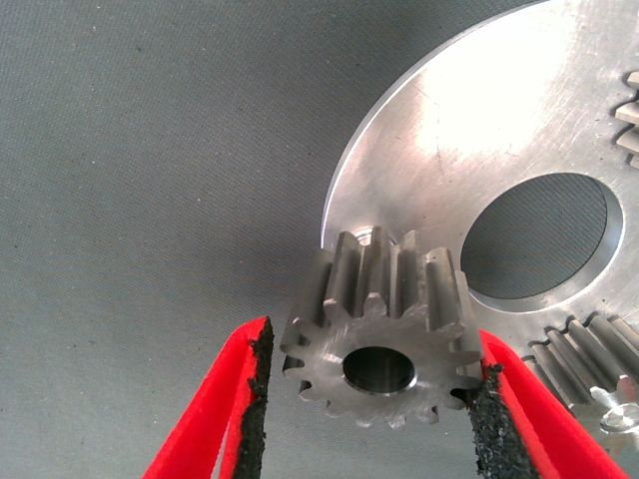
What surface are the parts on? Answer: A dark grey, finely textured surface.
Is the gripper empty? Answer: No, it's holding a gear.
need distance the spot at pixel (453, 191) to the spot at pixel (397, 310)
(in mm) Answer: 50 millimetres
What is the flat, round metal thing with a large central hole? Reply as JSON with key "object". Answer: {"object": "metal plate"}
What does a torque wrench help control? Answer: How tightly a fastener is turned.
